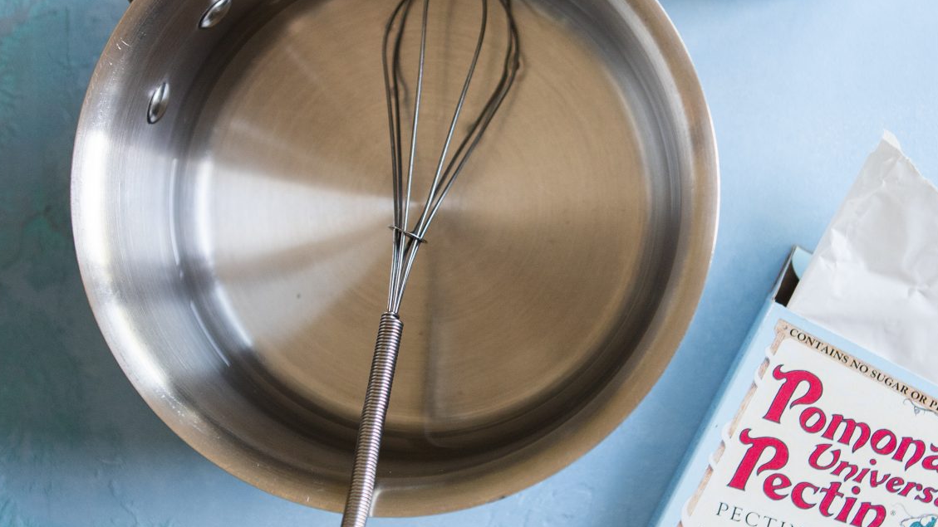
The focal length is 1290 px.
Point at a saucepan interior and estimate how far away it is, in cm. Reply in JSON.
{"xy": [306, 195], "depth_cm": 36.1}
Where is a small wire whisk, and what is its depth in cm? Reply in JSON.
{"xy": [421, 197], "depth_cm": 36.0}
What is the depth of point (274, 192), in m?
0.36
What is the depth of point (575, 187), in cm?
35.8
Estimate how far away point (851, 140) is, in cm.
36.2
